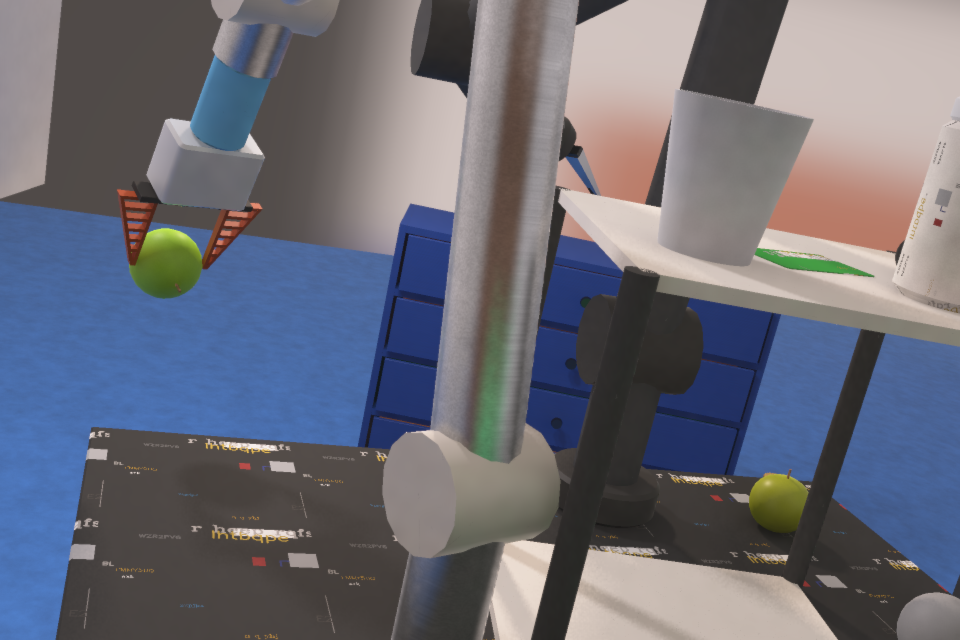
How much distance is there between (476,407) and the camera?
0.578 metres

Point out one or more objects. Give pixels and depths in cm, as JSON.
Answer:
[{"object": "card", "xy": [808, 262], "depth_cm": 72.2}]

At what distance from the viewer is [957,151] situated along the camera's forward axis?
63.8 cm

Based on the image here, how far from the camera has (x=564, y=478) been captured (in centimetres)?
101.3

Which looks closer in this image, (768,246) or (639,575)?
(768,246)

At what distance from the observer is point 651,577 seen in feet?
2.967

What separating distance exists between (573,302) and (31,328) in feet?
6.465

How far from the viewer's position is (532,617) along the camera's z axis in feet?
2.630

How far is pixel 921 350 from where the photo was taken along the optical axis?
5.972m

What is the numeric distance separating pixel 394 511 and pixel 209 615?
213 millimetres

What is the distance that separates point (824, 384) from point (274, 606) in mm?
4411

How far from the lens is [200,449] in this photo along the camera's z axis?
3.226 ft

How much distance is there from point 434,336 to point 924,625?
1672mm

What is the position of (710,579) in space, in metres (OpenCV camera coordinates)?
(0.205, 0.230, 0.924)

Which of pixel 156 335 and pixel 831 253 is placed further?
pixel 156 335

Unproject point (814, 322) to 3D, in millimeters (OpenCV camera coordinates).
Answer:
(1963, 15, 6102)

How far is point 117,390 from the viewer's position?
3.081 m

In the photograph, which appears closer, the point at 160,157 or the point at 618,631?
the point at 618,631
